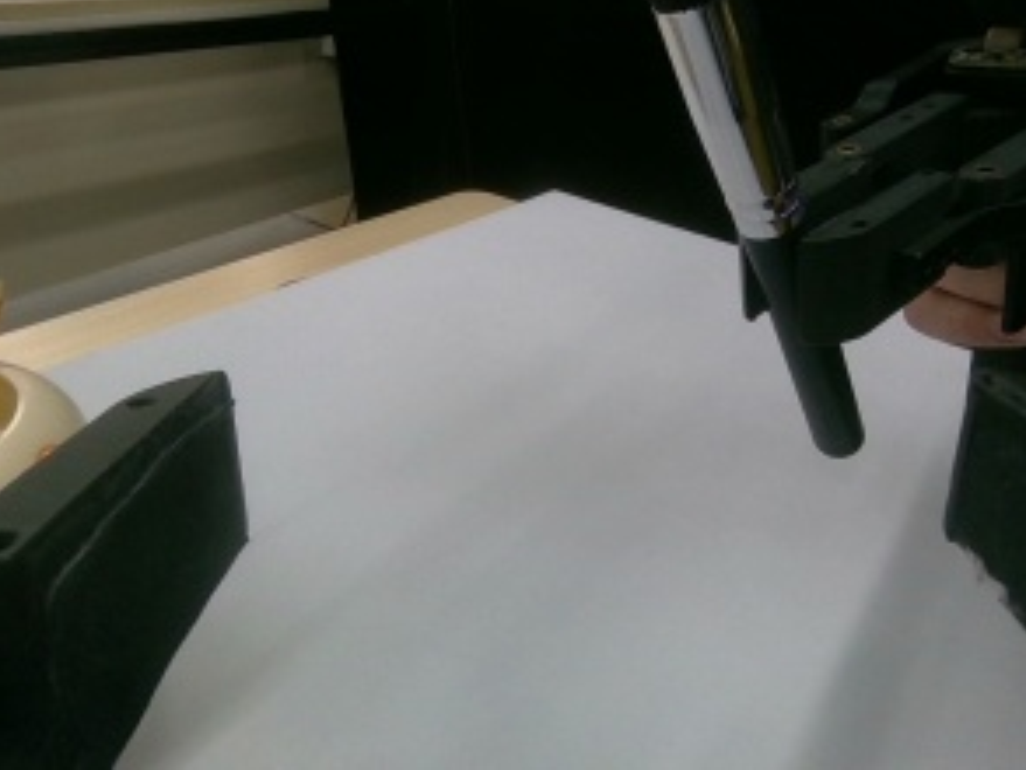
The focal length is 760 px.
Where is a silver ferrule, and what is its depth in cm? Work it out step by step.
Location: (712, 40)
Endpoints: (693, 123), (774, 100)
Size in the image = sqrt((774 - 693)^2 + (123 - 100)^2) = 84 px
Actual size ≈ 1.3 cm
Distance = focal length * actual size / size in the image = 760 * 1.3 / 84 = 11.8 cm
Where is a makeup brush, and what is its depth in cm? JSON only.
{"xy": [740, 124], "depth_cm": 12.0}
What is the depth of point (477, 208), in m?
0.695
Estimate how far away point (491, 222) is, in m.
0.606
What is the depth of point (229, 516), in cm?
8.7
